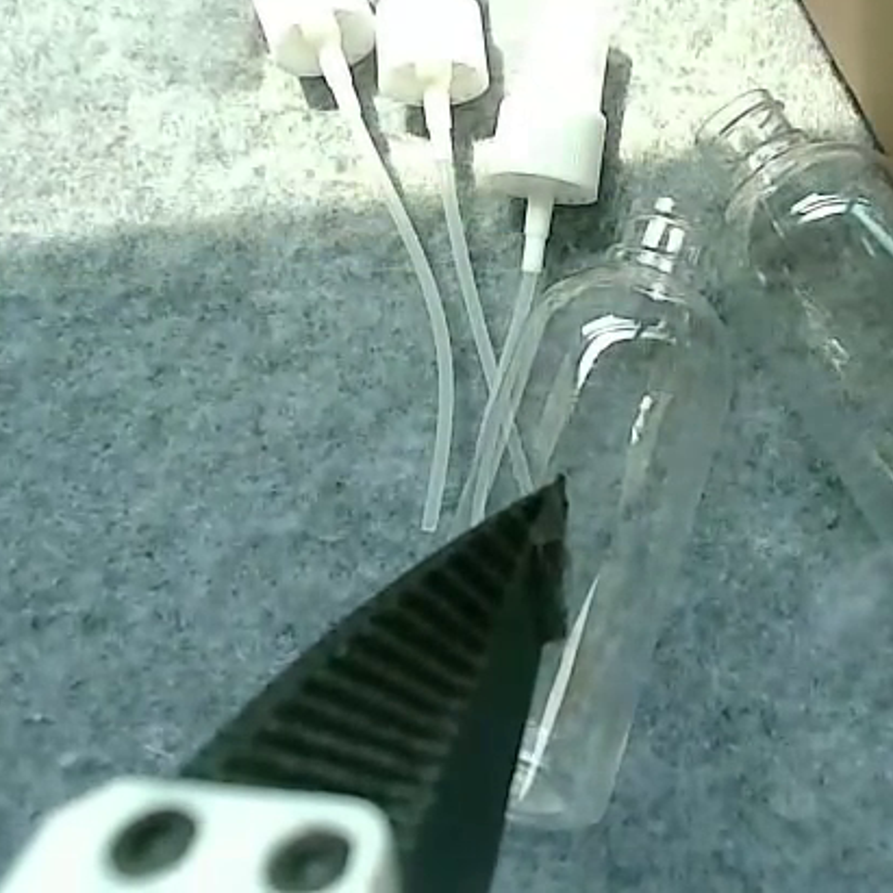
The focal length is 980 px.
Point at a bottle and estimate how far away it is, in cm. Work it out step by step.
Location: (613, 392)
Opposite edges: (469, 473), (688, 538)
Apparent size = sqrt((688 - 469)^2 + (538 - 473)^2) = 228 px
Real size: about 4.7 cm
Depth = focal length * real size / apparent size = 980 * 4.7 / 228 = 20.2 cm
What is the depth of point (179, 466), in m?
0.208
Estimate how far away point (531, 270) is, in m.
0.207
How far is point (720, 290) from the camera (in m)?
0.208
